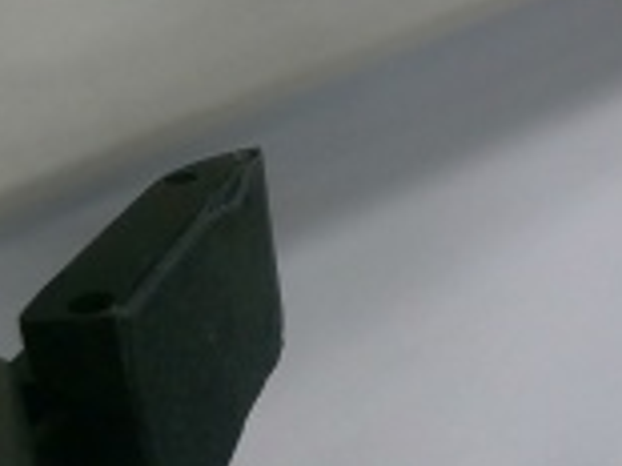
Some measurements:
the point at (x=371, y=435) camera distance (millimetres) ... 223
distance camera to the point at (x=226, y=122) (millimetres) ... 258
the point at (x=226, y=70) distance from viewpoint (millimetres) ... 260
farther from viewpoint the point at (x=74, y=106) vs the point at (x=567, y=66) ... point at (x=567, y=66)
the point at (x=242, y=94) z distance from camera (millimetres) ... 257
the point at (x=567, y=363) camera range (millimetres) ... 235
